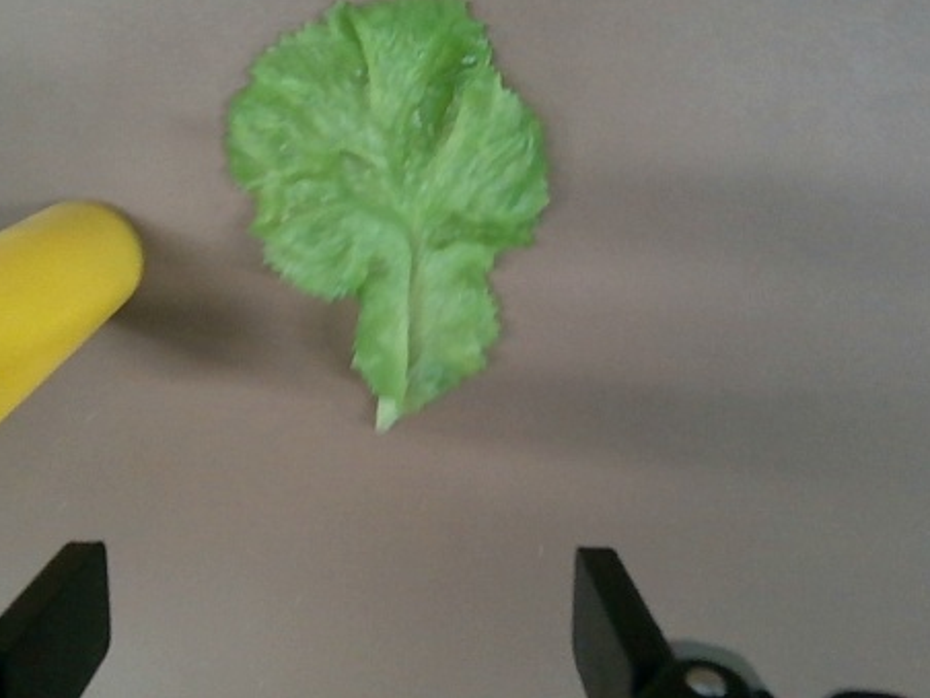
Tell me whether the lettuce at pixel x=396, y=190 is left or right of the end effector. Right.
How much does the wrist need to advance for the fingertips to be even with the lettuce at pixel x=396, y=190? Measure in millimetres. 146 mm.
